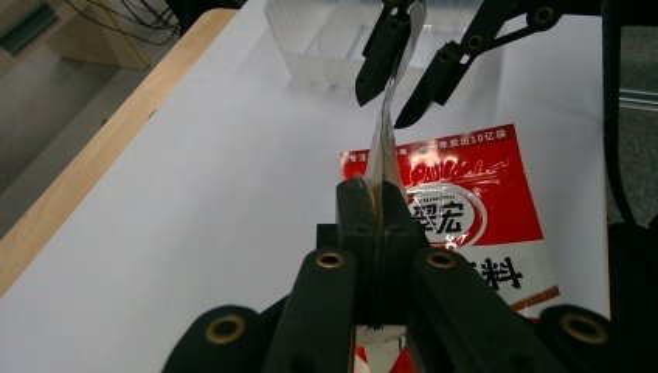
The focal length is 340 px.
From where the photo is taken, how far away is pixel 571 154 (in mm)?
307

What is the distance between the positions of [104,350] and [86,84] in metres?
1.674

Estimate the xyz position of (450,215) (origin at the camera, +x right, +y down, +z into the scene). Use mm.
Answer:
(103, 24, 286)

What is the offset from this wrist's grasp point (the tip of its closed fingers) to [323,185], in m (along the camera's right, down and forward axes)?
(-0.015, -0.008, 0.219)

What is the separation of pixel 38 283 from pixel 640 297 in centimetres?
57.3

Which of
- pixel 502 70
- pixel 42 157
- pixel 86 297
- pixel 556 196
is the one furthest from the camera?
pixel 42 157

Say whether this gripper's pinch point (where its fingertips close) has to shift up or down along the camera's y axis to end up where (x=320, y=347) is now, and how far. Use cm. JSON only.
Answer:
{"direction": "down", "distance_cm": 1.7}

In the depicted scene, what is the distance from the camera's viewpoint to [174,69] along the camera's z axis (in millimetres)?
508

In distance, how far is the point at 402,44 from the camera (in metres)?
0.158

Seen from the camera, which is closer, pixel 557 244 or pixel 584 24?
pixel 557 244

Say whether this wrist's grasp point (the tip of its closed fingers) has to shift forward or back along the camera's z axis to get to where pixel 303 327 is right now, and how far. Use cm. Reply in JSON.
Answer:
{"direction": "back", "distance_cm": 5.9}

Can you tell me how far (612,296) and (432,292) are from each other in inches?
14.25

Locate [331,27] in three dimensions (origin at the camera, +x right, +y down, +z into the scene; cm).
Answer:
(0.2, -21.3, 44.9)

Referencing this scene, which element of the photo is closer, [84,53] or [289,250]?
[289,250]

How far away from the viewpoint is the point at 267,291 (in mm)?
285

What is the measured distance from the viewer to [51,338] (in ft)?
0.960

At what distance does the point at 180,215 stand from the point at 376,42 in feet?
0.882

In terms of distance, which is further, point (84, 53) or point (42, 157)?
point (84, 53)

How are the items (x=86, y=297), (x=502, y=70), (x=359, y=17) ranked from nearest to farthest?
1. (x=86, y=297)
2. (x=502, y=70)
3. (x=359, y=17)

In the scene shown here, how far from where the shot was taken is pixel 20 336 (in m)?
0.298

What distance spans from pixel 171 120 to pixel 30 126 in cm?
149.7

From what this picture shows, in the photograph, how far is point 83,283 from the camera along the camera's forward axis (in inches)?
12.45

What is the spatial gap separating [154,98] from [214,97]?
0.115 metres

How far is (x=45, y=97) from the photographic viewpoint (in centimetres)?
153.0

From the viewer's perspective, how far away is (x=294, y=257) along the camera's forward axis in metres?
0.297

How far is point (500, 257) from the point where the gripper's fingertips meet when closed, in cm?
19.7

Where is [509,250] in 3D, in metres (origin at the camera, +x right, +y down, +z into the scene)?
(0.140, 0.050, 0.261)
